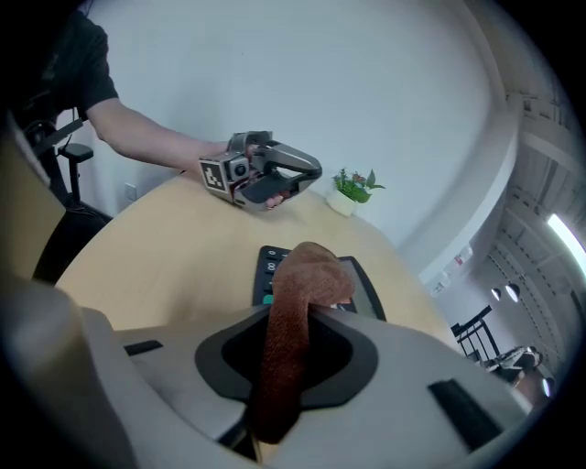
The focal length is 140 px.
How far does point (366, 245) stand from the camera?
455 mm

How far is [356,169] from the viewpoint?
2.017 feet

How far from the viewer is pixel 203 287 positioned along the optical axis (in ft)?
0.367

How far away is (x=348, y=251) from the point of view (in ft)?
1.109

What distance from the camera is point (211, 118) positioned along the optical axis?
413mm

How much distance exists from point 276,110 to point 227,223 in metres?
0.531

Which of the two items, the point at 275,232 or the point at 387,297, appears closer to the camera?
the point at 275,232

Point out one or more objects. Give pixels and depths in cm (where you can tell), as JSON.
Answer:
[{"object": "calculator", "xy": [363, 282], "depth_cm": 17.3}, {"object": "cloth", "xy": [303, 274]}]

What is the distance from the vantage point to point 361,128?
496 millimetres

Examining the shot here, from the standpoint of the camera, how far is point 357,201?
0.547 meters

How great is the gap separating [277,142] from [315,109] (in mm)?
451

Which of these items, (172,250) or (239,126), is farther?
(239,126)

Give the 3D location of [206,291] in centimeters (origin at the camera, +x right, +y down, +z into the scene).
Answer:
(-7.8, 5.4, 11.0)

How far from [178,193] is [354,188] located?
1.841 feet

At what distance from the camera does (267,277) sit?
0.467ft

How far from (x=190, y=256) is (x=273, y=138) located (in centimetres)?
56.5

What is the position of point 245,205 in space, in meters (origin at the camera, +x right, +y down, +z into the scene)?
(-0.074, -0.046, 0.216)

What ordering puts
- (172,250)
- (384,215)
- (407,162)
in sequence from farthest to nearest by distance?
(384,215), (407,162), (172,250)
